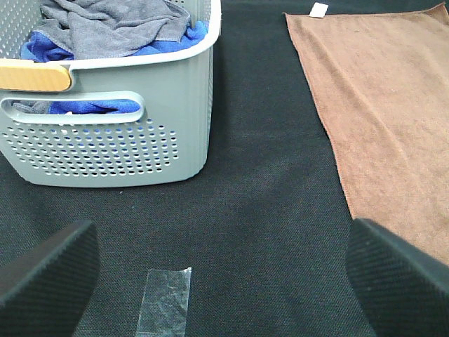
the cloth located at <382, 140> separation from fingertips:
16.8 inches
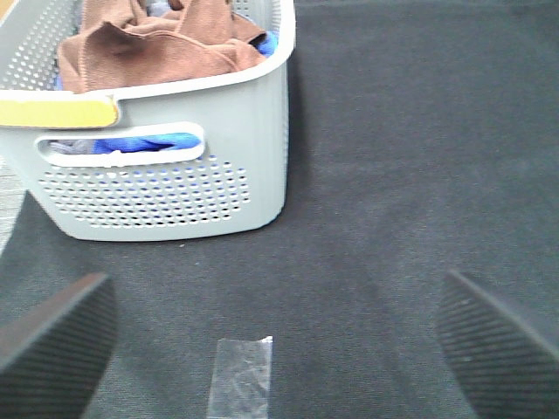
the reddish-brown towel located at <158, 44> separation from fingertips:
15.8 inches
